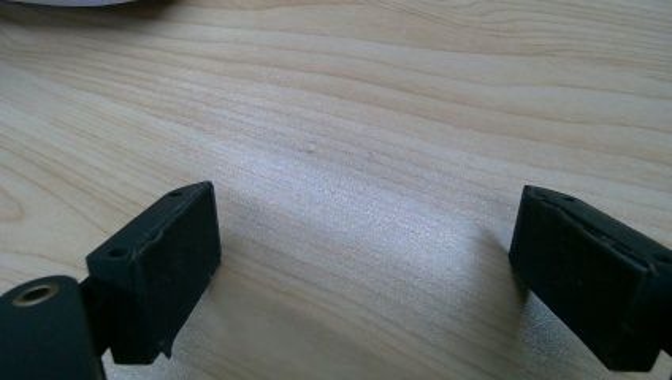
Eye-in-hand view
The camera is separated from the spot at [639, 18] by 0.144m.
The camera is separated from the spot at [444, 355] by 0.087m.
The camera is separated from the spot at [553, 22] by 0.143m.
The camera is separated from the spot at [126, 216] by 0.104m.
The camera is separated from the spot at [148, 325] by 0.062m.
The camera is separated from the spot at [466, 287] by 0.095m.
